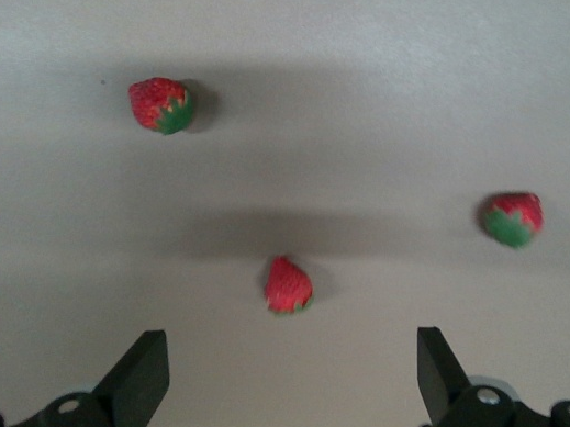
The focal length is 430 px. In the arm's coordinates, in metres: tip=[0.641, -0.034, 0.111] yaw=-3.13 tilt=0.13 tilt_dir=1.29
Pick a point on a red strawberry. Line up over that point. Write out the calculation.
Red strawberry: at (288, 289)
Going straight down, the gripper lands at: (309, 232)
Gap right in the image ≈ -0.012 m
Gap up in the image ≈ -0.029 m
Image right, in the arm's axes = (cos(yaw), sin(yaw)) = (cos(-3.13), sin(-3.13)) = (-1.000, -0.012)
Image up, in the arm's axes = (-sin(yaw), cos(yaw)) = (0.012, -1.000)
Move = gap right × image right + gap up × image up = -0.012 × (-1.000, -0.012) + (-0.029) × (0.012, -1.000) = (0.012, 0.029) m
New position = tip + move = (0.641, -0.034) + (0.012, 0.029) = (0.653, -0.005) m
Distance to move = √(0.012² + 0.029²) = 0.031 m
Lined up already (within 0.02 m)? 0.031 ≥ 0.02, so no
